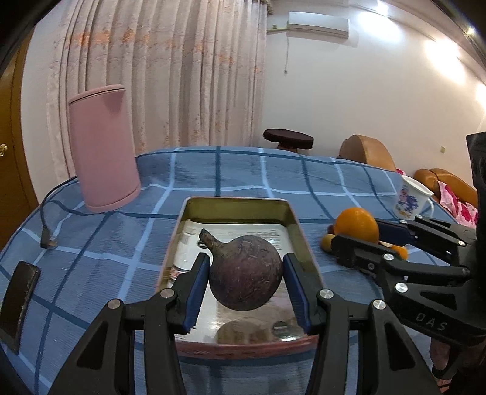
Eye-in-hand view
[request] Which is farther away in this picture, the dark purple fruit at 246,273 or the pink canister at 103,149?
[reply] the pink canister
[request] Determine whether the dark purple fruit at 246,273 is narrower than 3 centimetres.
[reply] no
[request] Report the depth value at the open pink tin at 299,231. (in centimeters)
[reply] roughly 21.3 centimetres
